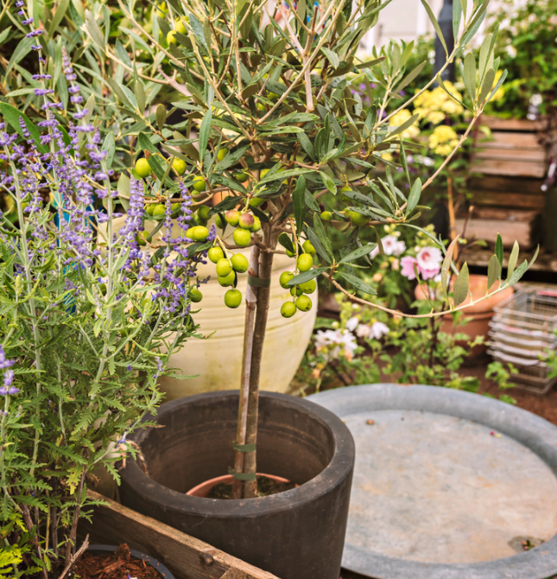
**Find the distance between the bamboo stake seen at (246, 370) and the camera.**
Roughly 1000 mm.

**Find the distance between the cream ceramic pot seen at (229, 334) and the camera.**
Roughly 1278 mm.

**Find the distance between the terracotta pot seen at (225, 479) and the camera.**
Roughly 1130 mm.

